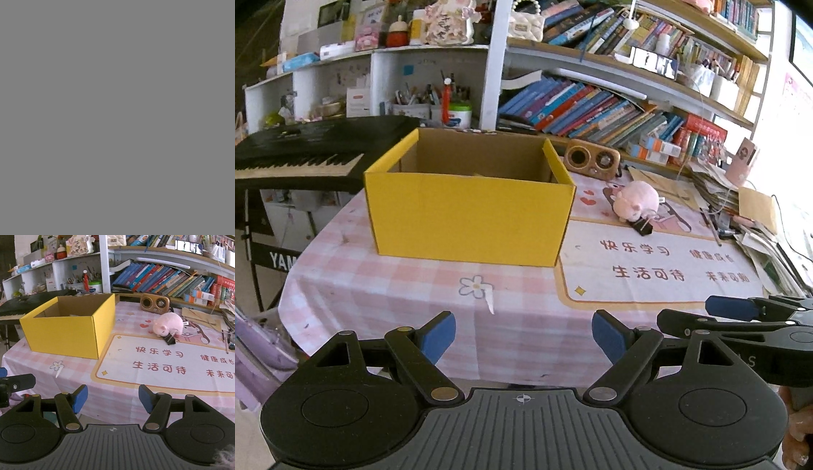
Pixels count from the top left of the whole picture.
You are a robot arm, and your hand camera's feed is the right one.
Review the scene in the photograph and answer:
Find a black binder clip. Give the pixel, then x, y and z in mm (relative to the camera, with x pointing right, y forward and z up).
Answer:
[643,228], at (216, 460, 39)

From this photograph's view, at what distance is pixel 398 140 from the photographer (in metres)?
0.594

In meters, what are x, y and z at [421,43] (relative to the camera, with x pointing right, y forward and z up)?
(-0.303, 0.571, 0.601)

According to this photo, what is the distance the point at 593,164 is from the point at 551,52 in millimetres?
357

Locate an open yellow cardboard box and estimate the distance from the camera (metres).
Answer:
(470, 213), 0.291 metres

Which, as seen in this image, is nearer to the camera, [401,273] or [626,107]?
[401,273]

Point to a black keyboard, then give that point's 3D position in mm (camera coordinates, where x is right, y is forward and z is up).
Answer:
(308, 151), at (-617, 543, 280)

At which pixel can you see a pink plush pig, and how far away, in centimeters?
[635, 200], 44.5 centimeters

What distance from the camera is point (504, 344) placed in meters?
0.317

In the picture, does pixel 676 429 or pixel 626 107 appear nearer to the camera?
pixel 676 429

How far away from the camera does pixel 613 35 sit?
59.5 centimetres

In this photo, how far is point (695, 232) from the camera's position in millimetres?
517

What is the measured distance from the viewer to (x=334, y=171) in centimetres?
48.1

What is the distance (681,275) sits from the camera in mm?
382

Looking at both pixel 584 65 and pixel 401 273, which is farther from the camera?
pixel 584 65

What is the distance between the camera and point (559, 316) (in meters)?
0.291

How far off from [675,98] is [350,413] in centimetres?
113.4

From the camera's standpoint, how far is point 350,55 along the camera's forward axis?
0.574 meters

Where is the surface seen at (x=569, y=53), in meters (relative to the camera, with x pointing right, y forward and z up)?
(0.123, 0.591, 0.540)

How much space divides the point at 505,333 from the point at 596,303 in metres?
0.115

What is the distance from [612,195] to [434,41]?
0.626 metres
